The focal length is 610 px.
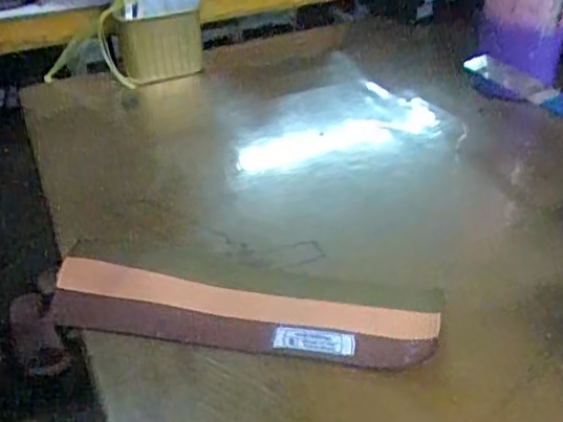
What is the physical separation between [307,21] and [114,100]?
0.30 meters

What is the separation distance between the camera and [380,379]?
1.303ft

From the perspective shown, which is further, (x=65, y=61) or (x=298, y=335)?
(x=65, y=61)

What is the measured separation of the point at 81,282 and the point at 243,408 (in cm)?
17.2

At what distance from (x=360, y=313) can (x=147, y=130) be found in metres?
0.48

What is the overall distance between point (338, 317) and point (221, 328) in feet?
0.28

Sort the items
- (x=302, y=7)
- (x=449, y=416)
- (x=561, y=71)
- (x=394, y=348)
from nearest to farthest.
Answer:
(x=449, y=416) → (x=394, y=348) → (x=561, y=71) → (x=302, y=7)

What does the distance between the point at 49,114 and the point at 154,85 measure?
0.484 feet

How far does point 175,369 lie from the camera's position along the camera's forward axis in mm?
418

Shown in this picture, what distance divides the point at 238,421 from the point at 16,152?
0.62 meters

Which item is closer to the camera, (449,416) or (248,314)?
(449,416)

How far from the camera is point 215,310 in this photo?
457 millimetres

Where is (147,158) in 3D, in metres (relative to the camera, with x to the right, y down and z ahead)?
(-0.187, -0.073, 0.846)

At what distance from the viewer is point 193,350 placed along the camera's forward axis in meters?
0.43

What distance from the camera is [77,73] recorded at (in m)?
0.78

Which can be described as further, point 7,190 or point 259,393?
point 7,190

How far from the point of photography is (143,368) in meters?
0.42

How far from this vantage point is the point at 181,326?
44.3cm

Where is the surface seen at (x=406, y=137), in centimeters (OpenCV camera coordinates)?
(16.6, -9.7, 80.8)

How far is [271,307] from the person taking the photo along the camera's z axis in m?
0.45

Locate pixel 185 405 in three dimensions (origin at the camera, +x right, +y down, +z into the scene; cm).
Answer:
(-6.3, 12.6, 39.4)

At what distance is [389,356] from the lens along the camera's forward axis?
0.41 m

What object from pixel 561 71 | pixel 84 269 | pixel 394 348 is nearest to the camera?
pixel 394 348
